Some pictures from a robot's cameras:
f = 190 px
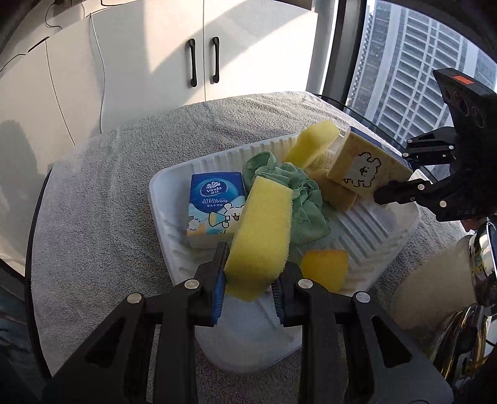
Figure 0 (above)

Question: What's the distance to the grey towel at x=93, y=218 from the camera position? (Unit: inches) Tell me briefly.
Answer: Approximately 6.9 in.

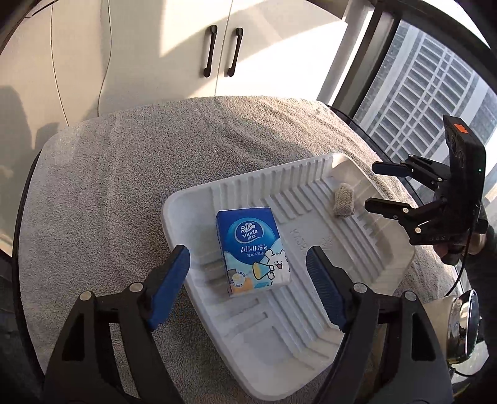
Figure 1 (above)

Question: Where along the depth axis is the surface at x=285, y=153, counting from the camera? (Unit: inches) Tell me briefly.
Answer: Depth: 11.0 in.

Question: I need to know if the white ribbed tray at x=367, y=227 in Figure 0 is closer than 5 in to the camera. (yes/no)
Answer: no

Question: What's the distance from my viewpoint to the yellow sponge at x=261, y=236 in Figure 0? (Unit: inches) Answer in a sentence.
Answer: It's about 3.5 in away.

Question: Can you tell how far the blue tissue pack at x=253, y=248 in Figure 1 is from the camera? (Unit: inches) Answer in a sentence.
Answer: It's roughly 5.9 in from the lens.

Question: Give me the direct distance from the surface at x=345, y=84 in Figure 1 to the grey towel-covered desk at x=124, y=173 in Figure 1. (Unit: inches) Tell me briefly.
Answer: Close to 27.8 in.

